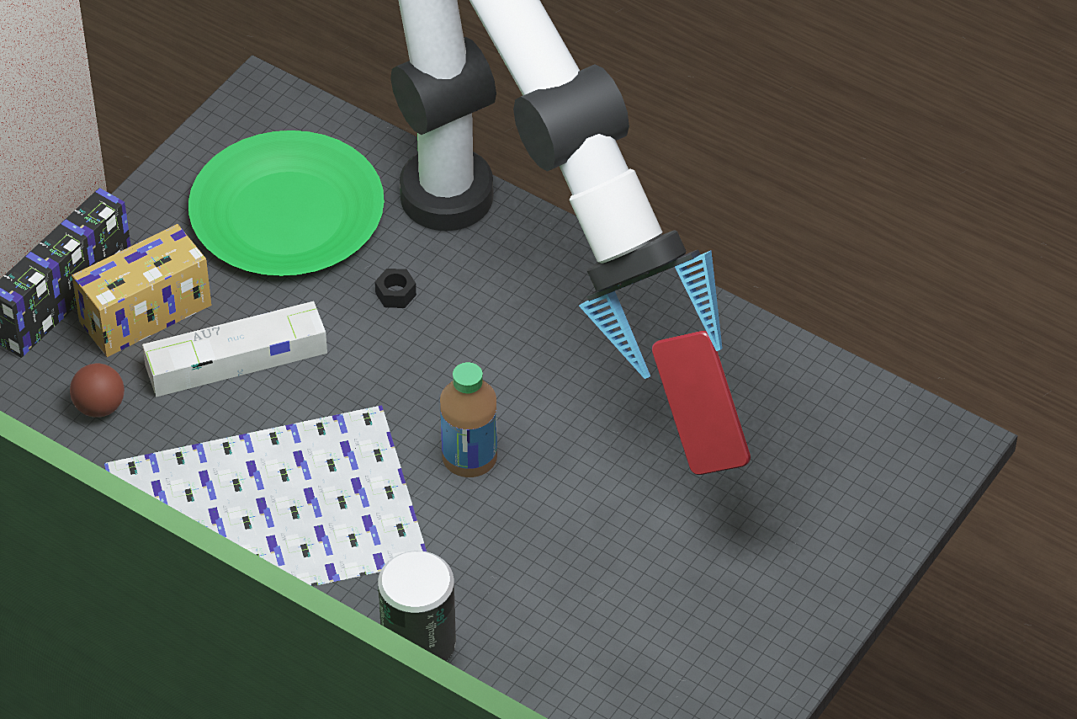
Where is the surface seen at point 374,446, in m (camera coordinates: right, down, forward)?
(-0.171, 0.091, 3.523)

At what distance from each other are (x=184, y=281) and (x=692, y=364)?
599 mm

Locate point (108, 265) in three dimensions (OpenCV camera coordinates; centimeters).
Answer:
(-45.7, -10.0, 358.0)

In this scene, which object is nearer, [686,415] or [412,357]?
[686,415]

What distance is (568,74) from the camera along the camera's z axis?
3.30 meters

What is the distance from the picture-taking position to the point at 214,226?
370.2 cm

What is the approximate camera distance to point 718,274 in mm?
4540

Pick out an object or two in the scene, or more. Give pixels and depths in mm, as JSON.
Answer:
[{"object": "can", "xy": [419, 601], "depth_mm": 3263}, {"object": "nut", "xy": [395, 280], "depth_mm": 3658}]

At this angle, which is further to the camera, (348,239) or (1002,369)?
(1002,369)

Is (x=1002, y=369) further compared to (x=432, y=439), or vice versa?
(x=1002, y=369)

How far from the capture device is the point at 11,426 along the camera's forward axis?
9.130 feet

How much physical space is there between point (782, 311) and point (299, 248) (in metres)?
1.00

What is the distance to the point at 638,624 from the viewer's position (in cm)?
338.0

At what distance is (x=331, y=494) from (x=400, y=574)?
0.23 metres

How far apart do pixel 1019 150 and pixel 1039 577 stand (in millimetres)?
731

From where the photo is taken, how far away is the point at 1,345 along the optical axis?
3.61 meters

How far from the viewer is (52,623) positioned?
2.97 metres

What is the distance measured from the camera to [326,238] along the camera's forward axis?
145.79 inches
